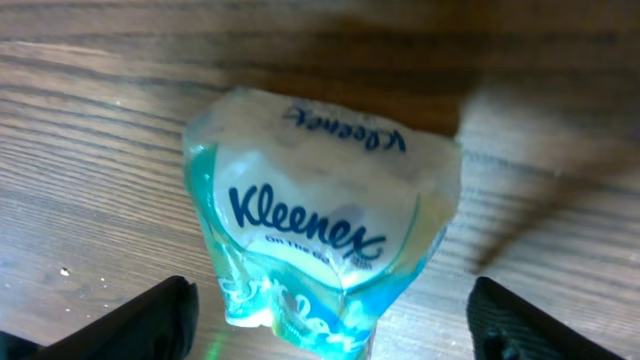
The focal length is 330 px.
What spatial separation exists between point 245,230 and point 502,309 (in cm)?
6.3

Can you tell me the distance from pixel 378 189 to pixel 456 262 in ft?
0.189

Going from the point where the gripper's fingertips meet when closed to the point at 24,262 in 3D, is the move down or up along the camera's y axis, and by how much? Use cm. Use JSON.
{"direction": "down", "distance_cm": 2.3}

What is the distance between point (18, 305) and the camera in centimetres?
31.7

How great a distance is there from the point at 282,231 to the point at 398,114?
36 millimetres

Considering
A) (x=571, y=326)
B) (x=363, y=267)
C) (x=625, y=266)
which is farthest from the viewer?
(x=571, y=326)

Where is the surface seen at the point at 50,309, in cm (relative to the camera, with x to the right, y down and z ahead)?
(-24.7, 11.7, 29.3)

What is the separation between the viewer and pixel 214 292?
16.3 cm

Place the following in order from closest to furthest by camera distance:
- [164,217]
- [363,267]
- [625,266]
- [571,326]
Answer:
1. [363,267]
2. [625,266]
3. [571,326]
4. [164,217]

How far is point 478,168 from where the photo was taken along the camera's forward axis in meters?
0.074

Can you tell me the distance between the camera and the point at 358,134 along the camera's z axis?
6.4cm

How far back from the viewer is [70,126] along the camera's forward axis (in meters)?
0.107

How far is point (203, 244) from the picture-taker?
0.441ft

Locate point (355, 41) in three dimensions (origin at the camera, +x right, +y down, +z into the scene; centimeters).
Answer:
(0.7, -2.7, 6.4)

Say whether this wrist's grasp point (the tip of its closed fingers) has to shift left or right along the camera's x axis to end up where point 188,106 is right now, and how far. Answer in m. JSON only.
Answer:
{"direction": "left", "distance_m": 0.035}

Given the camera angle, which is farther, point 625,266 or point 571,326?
point 571,326

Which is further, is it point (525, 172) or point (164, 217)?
point (164, 217)

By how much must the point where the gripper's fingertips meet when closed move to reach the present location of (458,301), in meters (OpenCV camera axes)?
(0.048, 0.007, 0.015)

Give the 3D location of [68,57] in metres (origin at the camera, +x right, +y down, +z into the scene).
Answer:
(-0.069, -0.034, 0.087)

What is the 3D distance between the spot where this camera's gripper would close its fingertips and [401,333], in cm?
6.3

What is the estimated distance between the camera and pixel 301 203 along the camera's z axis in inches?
2.19

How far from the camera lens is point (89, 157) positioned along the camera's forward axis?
0.116 metres

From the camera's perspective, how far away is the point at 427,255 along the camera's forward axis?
6.1cm

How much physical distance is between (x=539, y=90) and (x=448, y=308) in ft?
0.272

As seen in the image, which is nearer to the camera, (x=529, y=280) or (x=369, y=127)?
(x=369, y=127)

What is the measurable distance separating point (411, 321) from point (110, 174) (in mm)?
128

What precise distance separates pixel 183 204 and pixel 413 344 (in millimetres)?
112
